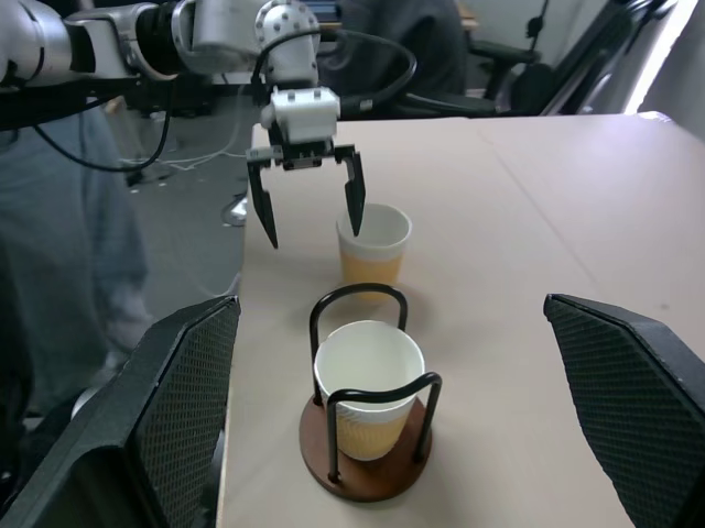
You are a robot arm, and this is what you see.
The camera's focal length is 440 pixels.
Question: What's the z-distance of the person at (66, 253) from the camera, in m? Reply in plain English.
Answer: The person at (66, 253) sits 0.794 metres from the camera.

Question: Which of the spot at (448, 484) and the spot at (326, 33) is the camera farther from? Reply in plain English.
Answer: Of the two, the spot at (448, 484) and the spot at (326, 33), the farther is the spot at (326, 33).

Question: How far off is the spot at (398, 273) from whoever took this picture, in m? Reply in plain English.
Answer: The range from the camera to the spot at (398, 273) is 0.442 metres.

Question: For this image, determine the depth of the spot at (508, 208). Use m. Reply in plain English.
Answer: From where the picture was taken, the spot at (508, 208) is about 0.596 metres away.

Question: What distance is the spot at (505, 141) from the camera at, in m? Reply in plain English.
Answer: The distance between the lens and the spot at (505, 141) is 0.756 metres.

